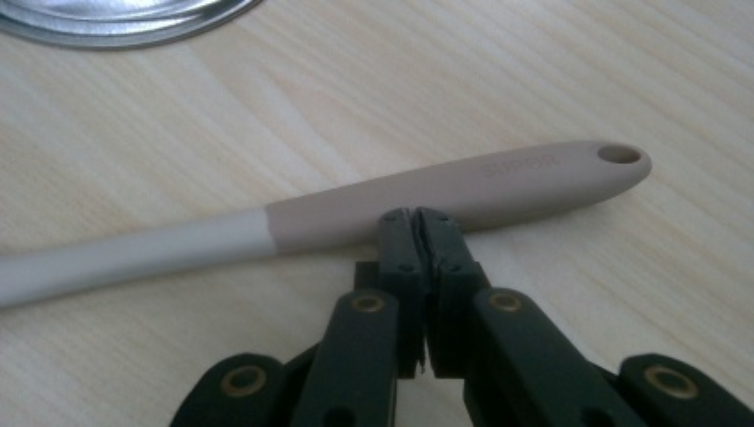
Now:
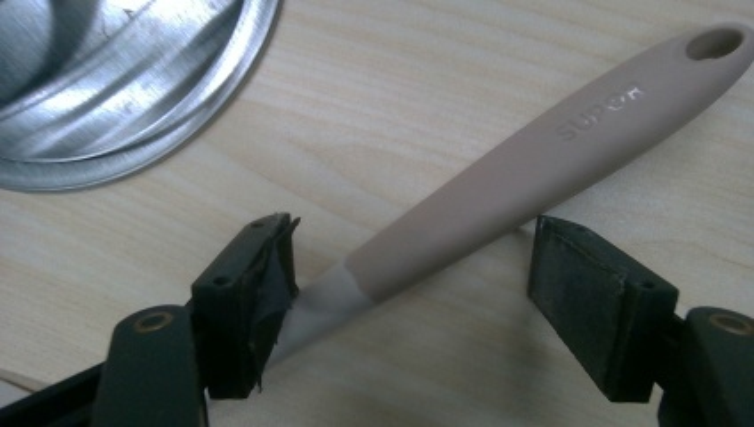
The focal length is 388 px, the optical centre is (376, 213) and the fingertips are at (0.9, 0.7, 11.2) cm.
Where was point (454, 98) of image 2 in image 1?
[413, 83]
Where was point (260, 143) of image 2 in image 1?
[239, 63]
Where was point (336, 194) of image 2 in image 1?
[289, 126]
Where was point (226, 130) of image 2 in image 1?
[212, 43]
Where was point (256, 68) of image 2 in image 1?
[257, 5]
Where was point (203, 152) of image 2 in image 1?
[184, 54]
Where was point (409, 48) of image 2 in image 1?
[390, 34]
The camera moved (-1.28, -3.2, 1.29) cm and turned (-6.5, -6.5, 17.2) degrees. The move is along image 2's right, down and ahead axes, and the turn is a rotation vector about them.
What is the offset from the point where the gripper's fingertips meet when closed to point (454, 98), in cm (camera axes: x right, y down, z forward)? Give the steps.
Match in image 1: (413, 83)
Lens distortion: small
Without the rotation = (413, 83) rotated by (6.5, 6.5, -17.2) degrees = (411, 18)
Disparity in y = 18 - 98 = -80 px
Pixels from centre = 18 - 213 = -195 px
Depth = (focal length * move down - pixels from centre * move ahead) / disparity = (388 * (-3.2) - (-195) * 1.29) / (-80) = (-1241.6 - (-251.55)) / (-80) = -990.05 / (-80) = 12.4 cm
Right of the camera = (x - centre x) * depth / focal length = (454 - 376) * 12.4 / 388 = 2.5 cm
Down from the camera = (y - centre y) * depth / focal length = (98 - 213) * 12.4 / 388 = -3.7 cm
From the fingertips = (right, down, depth) - fingertips = (2.5, -3.7, 12.4) - (0.9, 0.7, 11.2) = (1.6, -4.4, 1.2) cm
Between the fingers? no
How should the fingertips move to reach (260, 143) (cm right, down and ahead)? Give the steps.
Match in image 1: (239, 63)
Lens distortion: small
Without the rotation = (239, 63) rotated by (6.5, 6.5, -17.2) degrees = (237, 60)
Disparity in y = 60 - 143 = -83 px
Pixels from centre = 60 - 213 = -153 px
Depth = (focal length * move down - pixels from centre * move ahead) / disparity = (388 * (-3.2) - (-153) * 1.29) / (-83) = (-1241.6 - (-197.37)) / (-83) = -1044.23 / (-83) = 12.6 cm
Right of the camera = (x - centre x) * depth / focal length = (260 - 376) * 12.6 / 388 = -3.8 cm
Down from the camera = (y - centre y) * depth / focal length = (143 - 213) * 12.6 / 388 = -2.3 cm
From the fingertips = (right, down, depth) - fingertips = (-3.8, -2.3, 12.6) - (0.9, 0.7, 11.2) = (-4.7, -3.0, 1.4) cm
Between the fingers? no
